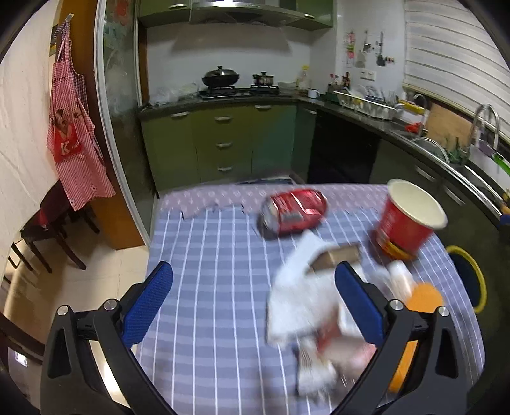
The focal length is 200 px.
Along its longest axis, the crushed red can at x=293, y=213 measures 135 millimeters.
In this image, the depth of the red noodle cup at x=405, y=224 is roughly 243 millimeters.
A grasp on the crushed red can at x=293, y=213 requires a jaw opening of about 75 millimeters.
Of the blue checked table at x=207, y=288 and the crushed red can at x=293, y=213, the more remote from the camera is the crushed red can.
